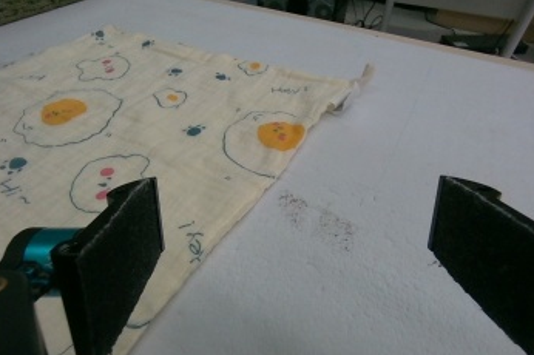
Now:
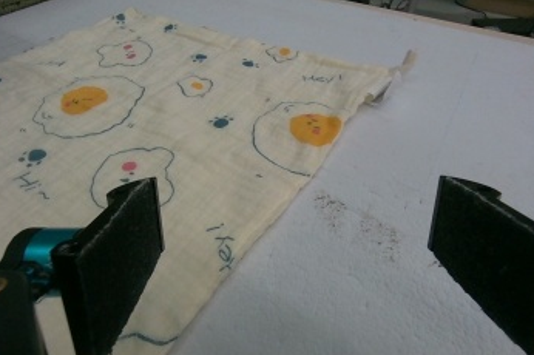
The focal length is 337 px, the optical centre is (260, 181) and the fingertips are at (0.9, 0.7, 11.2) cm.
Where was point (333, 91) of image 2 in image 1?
[299, 101]
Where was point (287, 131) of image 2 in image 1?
[255, 138]
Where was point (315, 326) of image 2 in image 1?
[276, 308]
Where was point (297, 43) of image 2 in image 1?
[266, 58]
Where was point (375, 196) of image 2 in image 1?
[334, 195]
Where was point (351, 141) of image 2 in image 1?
[313, 146]
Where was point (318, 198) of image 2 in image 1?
[282, 197]
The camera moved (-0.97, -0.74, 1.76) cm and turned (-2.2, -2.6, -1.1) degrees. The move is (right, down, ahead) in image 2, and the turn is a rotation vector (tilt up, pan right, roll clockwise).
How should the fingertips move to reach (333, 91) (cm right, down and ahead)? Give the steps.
Same point in image 1: (299, 101)
Lens distortion: small
Without the rotation = (299, 101) rotated by (2.2, 2.6, 1.1) degrees = (317, 88)
Disparity in x = 317 - 333 = -16 px
Pixels from centre = 317 - 260 = 57 px
Depth = (focal length × move right - pixels from centre × move ahead) / disparity = (337 × (-0.97) - 57 × 1.76) / (-16) = (-326.89 - 100.32) / (-16) = -427.21 / (-16) = 26.7 cm
Right of the camera = (x - centre x) × depth / focal length = (333 - 260) × 26.7 / 337 = 5.8 cm
Down from the camera = (y - centre y) × depth / focal length = (91 - 181) × 26.7 / 337 = -7.1 cm
Offset = (right, down, depth) - fingertips = (5.8, -7.1, 26.7) - (0.9, 0.7, 11.2) = (4.9, -7.8, 15.5) cm
Would closing now pinch that exact spot? no
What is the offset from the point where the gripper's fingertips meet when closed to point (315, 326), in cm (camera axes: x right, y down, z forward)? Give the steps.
Same point in image 1: (276, 308)
Lens distortion: small
Without the rotation = (276, 308) rotated by (2.2, 2.6, 1.1) degrees = (289, 294)
Disparity in y = 294 - 326 = -32 px
Pixels from centre = 294 - 181 = 113 px
Depth = (focal length × move down - pixels from centre × move ahead) / disparity = (337 × (-0.74) - 113 × 1.76) / (-32) = (-249.38 - 198.88) / (-32) = -448.26 / (-32) = 14.0 cm
Right of the camera = (x - centre x) × depth / focal length = (315 - 260) × 14.0 / 337 = 2.3 cm
Down from the camera = (y - centre y) × depth / focal length = (326 - 181) × 14.0 / 337 = 6.0 cm
Offset = (right, down, depth) - fingertips = (2.3, 6.0, 14.0) - (0.9, 0.7, 11.2) = (1.4, 5.3, 2.8) cm
Would closing now pinch that exact spot? no
